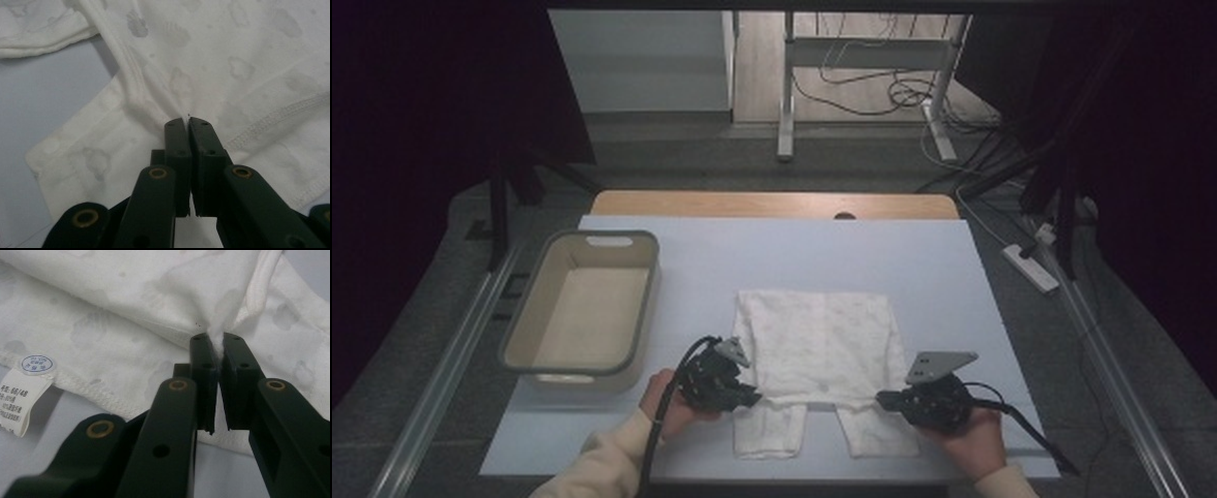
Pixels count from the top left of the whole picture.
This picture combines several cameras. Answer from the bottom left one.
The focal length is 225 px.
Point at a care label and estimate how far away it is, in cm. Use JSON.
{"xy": [20, 400], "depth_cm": 9.6}
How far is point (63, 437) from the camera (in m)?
0.097
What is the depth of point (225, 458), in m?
0.110
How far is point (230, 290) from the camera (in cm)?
11.4
